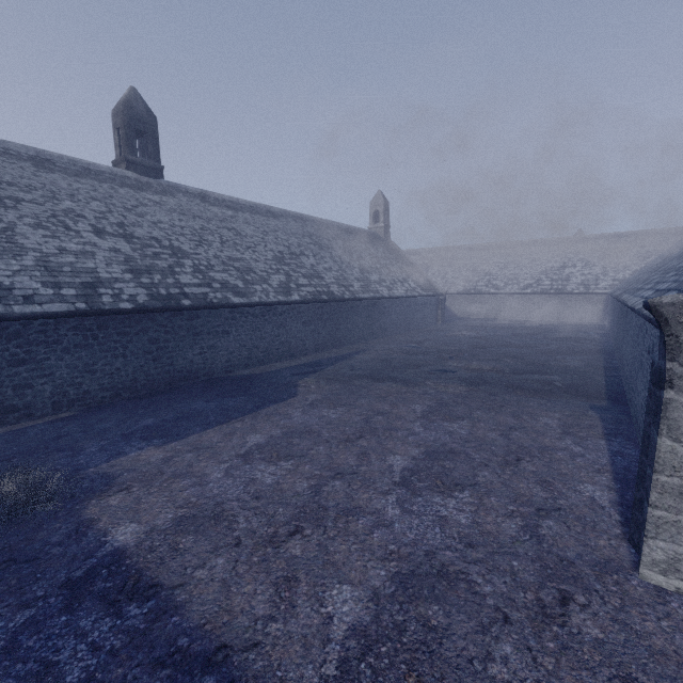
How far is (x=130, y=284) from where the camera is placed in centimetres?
1152

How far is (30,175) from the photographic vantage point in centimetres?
1262

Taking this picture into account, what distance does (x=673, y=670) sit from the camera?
308cm

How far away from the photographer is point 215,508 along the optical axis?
5441 mm

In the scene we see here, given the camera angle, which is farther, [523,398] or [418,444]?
[523,398]

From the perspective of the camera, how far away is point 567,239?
127 ft

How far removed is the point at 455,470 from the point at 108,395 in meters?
10.4

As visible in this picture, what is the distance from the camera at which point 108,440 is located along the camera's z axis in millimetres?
7973

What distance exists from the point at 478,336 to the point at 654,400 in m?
21.2

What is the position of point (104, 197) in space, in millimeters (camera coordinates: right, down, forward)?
(-9854, -5957, 14172)

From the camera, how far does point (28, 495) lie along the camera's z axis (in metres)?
5.25

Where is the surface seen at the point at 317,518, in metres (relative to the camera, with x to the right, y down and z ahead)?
(-0.36, 2.68, 5.19)

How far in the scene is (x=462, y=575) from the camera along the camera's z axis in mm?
4125

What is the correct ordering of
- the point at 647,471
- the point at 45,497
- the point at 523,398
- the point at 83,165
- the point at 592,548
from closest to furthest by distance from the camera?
the point at 647,471
the point at 592,548
the point at 45,497
the point at 523,398
the point at 83,165

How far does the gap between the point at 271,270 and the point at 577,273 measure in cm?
3290

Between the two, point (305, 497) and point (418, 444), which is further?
point (418, 444)

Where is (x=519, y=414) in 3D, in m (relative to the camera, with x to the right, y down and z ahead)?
(4.85, 2.00, 9.33)

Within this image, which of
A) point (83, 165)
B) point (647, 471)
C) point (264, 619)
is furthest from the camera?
point (83, 165)

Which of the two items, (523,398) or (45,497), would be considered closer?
(45,497)

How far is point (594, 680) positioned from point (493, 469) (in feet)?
11.9

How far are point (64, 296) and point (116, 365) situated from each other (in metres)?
2.44

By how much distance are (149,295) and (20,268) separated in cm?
326

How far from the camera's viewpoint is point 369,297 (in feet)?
72.7
